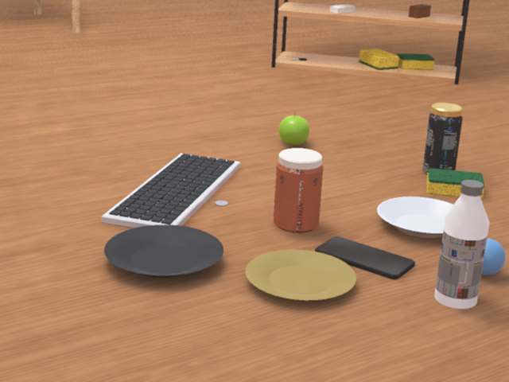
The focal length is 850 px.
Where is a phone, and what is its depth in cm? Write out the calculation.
Location: (367, 257)
Opposite edges: (322, 244), (408, 271)
Apparent size = √((408 − 322)² + (271 − 244)²) = 90 px
Physical size ≈ 14.8 cm
Depth = focal length × physical size ÷ apparent size = 850 × 14.8 ÷ 90 = 139.8 cm
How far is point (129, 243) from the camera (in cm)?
134.2
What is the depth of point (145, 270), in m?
1.27
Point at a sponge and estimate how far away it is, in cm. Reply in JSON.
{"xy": [449, 181], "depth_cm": 162.0}
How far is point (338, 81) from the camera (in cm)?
244.6
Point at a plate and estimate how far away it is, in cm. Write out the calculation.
Location: (301, 274)
Opposite edges: (246, 274), (355, 274)
Apparent size = 355 − 246 = 109 px
Physical size ≈ 16.4 cm
Depth = focal length × physical size ÷ apparent size = 850 × 16.4 ÷ 109 = 127.9 cm
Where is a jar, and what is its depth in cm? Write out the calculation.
Location: (298, 190)
Opposite edges: (294, 232), (301, 149)
Apparent size = √((301 − 294)² + (232 − 149)²) = 83 px
Physical size ≈ 14.0 cm
Depth = focal length × physical size ÷ apparent size = 850 × 14.0 ÷ 83 = 143.4 cm
